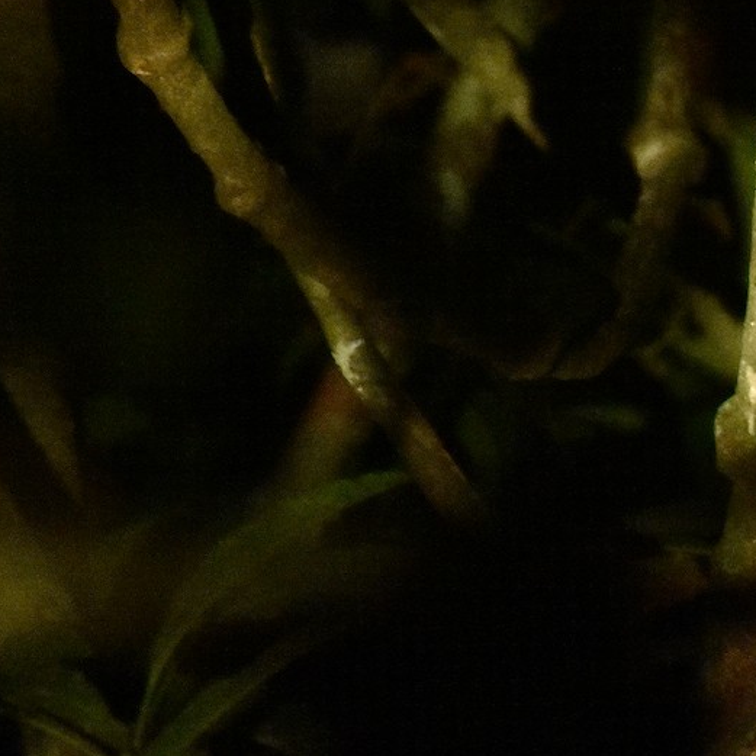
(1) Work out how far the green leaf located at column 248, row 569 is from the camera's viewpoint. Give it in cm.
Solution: 86.7
